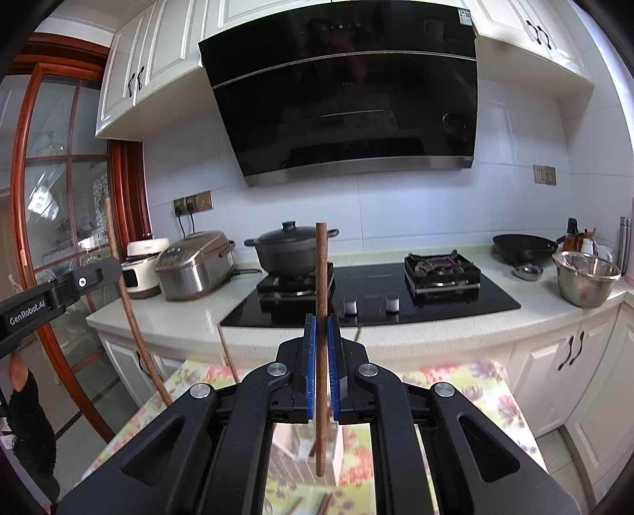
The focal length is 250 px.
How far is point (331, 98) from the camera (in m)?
0.663
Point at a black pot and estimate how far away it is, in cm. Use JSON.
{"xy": [287, 251], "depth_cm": 67.6}
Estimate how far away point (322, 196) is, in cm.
98.8
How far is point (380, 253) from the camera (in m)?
1.001
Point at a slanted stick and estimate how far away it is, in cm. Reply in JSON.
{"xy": [144, 353], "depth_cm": 15.3}
